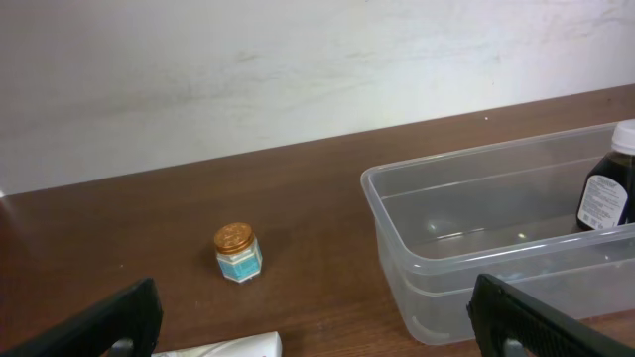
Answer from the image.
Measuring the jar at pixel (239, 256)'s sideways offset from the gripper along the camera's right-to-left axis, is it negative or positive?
Positive.
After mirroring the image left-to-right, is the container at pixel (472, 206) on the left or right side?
Left.
